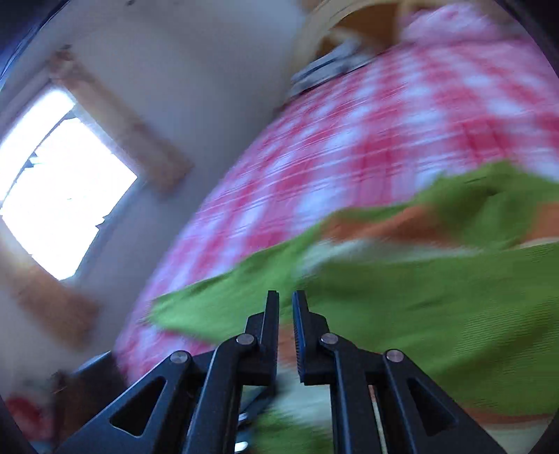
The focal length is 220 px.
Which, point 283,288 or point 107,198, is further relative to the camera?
point 107,198

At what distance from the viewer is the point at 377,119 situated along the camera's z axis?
1.050ft

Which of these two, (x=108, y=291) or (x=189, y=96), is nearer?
(x=108, y=291)

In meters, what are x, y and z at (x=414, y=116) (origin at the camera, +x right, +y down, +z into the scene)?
(0.215, -0.201, 0.254)

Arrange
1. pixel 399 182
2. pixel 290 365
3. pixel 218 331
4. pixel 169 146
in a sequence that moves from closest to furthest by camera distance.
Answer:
1. pixel 290 365
2. pixel 399 182
3. pixel 218 331
4. pixel 169 146

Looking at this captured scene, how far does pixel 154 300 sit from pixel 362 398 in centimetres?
55.4

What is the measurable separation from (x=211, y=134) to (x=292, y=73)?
0.819m

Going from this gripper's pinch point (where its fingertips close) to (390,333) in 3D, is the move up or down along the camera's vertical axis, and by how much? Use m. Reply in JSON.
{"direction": "down", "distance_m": 0.026}

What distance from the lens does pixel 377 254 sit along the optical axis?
0.150 meters

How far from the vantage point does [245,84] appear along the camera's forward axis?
156.4 centimetres

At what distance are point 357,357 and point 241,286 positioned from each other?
0.217 m

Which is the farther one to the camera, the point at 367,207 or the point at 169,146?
the point at 169,146

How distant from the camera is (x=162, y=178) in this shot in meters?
1.220

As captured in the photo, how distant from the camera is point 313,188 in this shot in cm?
30.4

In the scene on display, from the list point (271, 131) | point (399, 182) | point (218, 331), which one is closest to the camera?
point (399, 182)

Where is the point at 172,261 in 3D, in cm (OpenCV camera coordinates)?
(-31.0, 6.1, 55.2)

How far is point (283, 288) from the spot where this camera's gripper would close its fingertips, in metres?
0.080

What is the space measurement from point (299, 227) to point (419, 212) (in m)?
0.153

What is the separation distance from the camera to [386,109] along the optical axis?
1.065ft

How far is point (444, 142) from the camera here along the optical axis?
0.611 ft

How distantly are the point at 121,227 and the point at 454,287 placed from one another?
156.8 cm

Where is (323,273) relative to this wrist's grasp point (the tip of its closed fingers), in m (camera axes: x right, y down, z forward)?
(0.033, -0.009, 0.039)

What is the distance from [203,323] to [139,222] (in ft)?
4.239

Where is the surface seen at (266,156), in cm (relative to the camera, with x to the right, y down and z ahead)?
(-4.3, -24.0, 58.2)

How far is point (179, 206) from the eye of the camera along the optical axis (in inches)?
54.13

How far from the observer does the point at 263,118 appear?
1830 mm

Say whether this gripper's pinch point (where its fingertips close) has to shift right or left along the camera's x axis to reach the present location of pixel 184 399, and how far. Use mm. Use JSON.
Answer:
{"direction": "left", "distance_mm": 32}
